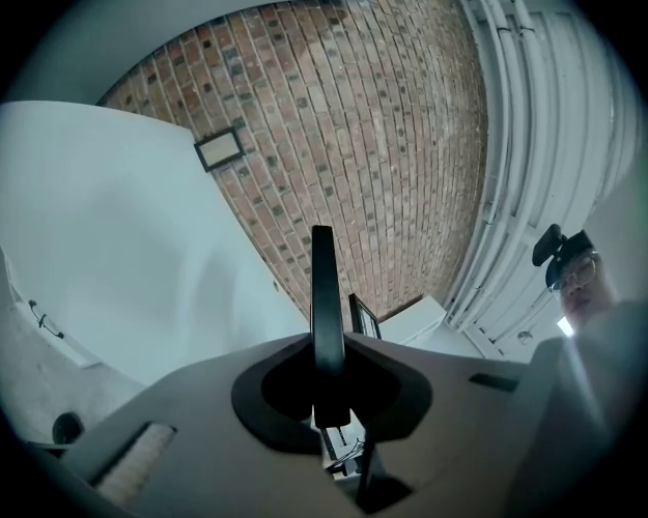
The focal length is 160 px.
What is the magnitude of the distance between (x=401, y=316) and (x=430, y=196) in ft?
3.729

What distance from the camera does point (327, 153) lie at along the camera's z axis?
1.819ft

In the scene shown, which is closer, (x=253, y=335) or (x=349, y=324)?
(x=253, y=335)

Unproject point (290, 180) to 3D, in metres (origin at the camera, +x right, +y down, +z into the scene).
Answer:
(-0.133, -0.313, 0.577)

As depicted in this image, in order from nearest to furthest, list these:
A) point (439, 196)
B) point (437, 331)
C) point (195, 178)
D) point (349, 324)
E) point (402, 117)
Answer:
point (195, 178), point (402, 117), point (439, 196), point (349, 324), point (437, 331)

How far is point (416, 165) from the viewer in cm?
68.6

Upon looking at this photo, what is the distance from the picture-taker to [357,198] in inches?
27.87

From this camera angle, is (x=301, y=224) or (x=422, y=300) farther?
(x=422, y=300)

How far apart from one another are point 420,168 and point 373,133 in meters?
0.354

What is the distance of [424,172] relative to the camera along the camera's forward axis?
726mm

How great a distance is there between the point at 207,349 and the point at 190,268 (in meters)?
0.153

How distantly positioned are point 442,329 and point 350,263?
245.4cm

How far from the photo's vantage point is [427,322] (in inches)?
50.74

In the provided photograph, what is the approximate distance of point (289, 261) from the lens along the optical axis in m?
0.794

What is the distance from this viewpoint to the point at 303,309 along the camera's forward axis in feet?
3.438

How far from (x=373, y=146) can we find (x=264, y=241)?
65.4 cm

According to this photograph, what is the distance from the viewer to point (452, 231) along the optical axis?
44.14 inches

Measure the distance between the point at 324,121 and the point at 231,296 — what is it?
672mm

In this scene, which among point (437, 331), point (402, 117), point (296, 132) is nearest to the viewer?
point (296, 132)

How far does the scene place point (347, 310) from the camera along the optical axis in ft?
4.025

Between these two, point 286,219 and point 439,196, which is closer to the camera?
point 286,219

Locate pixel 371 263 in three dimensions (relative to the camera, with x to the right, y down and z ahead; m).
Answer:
(0.312, 0.031, 0.998)

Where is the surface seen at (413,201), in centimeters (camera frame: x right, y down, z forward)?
(52.5, -33.8, 81.6)
